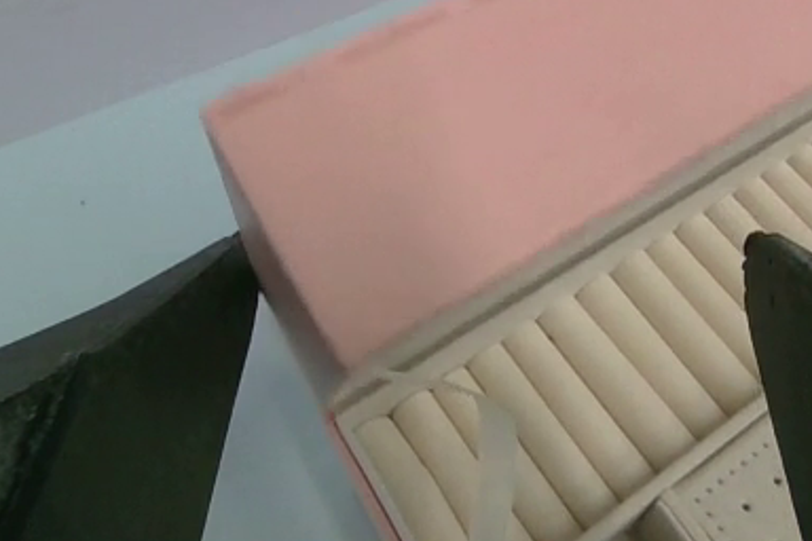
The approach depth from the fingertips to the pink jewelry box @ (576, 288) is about 5.1 centimeters.
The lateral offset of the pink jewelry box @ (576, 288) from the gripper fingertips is 2.3 centimeters right.
